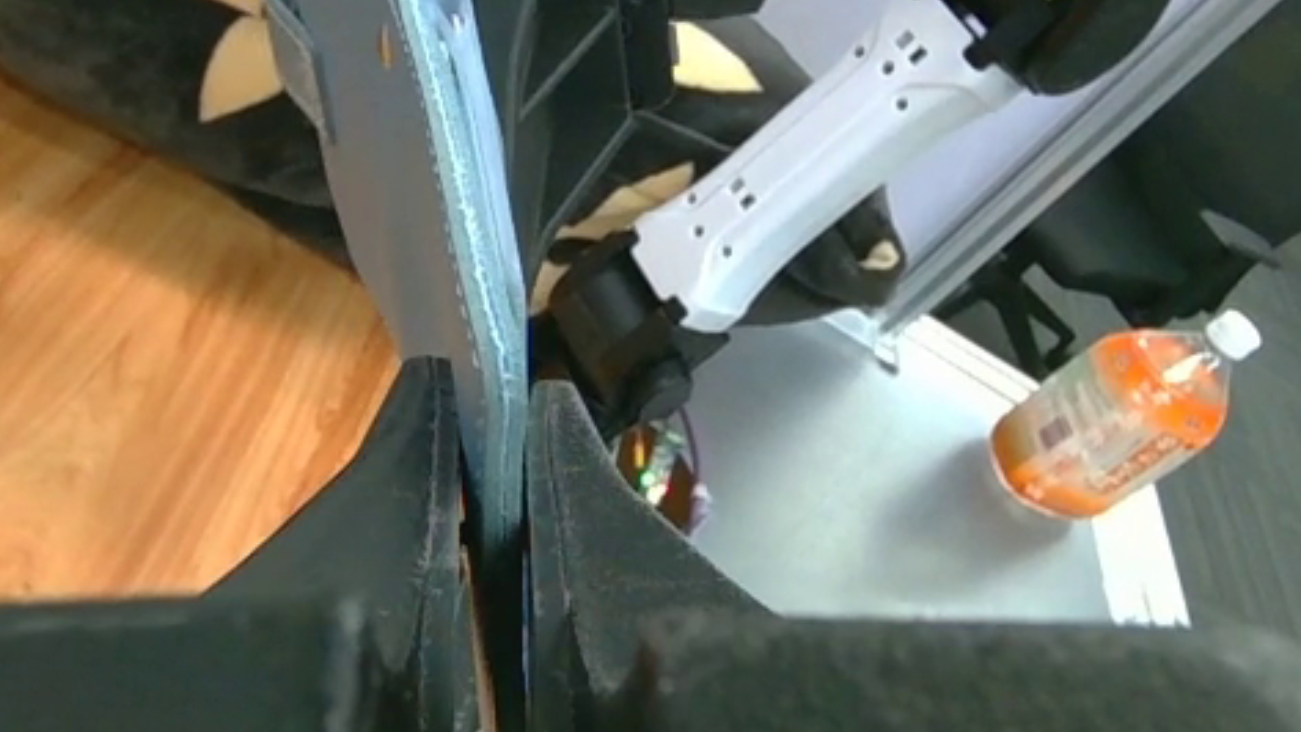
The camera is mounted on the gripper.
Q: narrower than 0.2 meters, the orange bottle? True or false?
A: true
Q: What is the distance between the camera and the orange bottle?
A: about 0.835 meters
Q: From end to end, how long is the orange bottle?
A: about 0.204 meters
